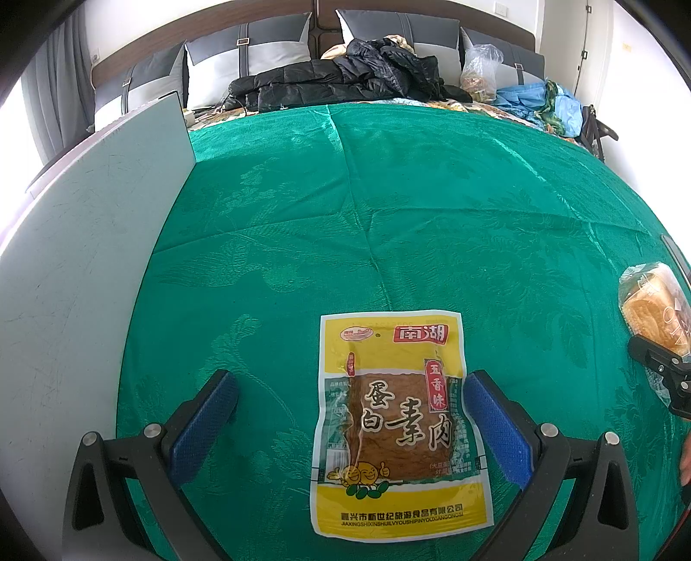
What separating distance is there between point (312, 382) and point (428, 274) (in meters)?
0.087

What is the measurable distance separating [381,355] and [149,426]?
98 mm

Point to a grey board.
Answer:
(87, 241)

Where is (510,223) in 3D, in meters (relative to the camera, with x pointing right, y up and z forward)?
(0.129, 0.059, 0.178)

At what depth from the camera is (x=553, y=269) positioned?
15.1cm

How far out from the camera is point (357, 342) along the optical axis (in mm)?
121

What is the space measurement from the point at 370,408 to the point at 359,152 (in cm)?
23.8

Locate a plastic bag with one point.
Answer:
[480, 69]

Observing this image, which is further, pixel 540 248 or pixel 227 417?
pixel 540 248

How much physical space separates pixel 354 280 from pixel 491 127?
43.0cm

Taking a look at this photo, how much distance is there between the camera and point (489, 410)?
0.268ft

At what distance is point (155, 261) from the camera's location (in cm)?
15.9

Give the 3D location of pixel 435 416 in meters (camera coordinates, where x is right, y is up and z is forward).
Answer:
(0.035, -0.049, 0.098)

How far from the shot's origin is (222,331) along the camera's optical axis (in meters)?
0.127

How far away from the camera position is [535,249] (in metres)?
0.162

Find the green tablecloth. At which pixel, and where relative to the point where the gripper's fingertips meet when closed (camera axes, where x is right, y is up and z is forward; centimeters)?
(388,215), offset (2.8, 9.1, 4.7)

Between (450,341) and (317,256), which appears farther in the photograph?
(317,256)

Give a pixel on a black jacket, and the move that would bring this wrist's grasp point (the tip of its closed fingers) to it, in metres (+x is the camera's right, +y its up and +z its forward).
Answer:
(345, 73), offset (-0.009, 0.781, 0.525)

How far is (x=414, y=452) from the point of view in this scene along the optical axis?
0.090 meters

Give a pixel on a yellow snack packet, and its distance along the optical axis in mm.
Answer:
[399, 424], 97 mm

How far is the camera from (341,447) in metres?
0.093
